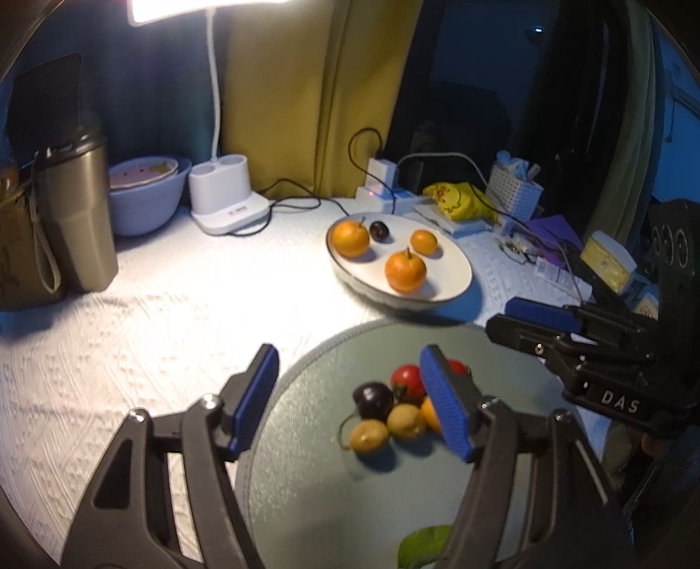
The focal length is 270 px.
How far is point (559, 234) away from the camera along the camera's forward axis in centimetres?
44.1

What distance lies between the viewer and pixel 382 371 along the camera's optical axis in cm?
20.5

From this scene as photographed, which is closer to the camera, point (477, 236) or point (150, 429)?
point (150, 429)

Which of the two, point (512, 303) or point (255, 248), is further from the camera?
point (255, 248)

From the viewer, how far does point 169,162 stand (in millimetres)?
292

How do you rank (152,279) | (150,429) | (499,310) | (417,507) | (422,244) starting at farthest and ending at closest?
(422,244) → (499,310) → (152,279) → (417,507) → (150,429)

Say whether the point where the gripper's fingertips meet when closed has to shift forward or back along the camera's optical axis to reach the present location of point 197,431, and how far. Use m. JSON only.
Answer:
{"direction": "back", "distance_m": 0.072}

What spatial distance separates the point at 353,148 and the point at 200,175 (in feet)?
0.799

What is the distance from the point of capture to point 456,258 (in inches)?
12.91

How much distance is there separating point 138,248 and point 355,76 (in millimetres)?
382

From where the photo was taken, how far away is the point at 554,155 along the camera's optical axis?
2.417ft

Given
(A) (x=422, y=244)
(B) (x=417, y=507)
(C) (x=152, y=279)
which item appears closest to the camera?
(B) (x=417, y=507)

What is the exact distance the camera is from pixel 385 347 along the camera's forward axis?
22.5 cm

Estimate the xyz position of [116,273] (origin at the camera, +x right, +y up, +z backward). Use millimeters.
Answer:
(-261, 11, -219)

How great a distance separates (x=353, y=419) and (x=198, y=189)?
12.74 inches

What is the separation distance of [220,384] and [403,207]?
0.392m

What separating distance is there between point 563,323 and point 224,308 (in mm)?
273

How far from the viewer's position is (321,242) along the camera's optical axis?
0.344 m

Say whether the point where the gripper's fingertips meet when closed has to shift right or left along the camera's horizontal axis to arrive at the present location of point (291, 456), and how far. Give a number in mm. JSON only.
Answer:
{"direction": "left", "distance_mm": 36}

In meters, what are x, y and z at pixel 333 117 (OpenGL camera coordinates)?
(-0.022, 0.254, -0.355)

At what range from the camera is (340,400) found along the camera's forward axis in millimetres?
180

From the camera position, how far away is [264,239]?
1.063 ft

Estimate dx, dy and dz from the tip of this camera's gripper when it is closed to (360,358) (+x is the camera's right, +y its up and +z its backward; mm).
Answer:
(10, -27, -82)

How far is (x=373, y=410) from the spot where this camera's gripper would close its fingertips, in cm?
5.7

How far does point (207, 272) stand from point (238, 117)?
0.230m

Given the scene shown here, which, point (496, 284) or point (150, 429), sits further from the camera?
point (496, 284)

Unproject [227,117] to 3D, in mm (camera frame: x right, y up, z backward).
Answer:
(-172, 238, -302)
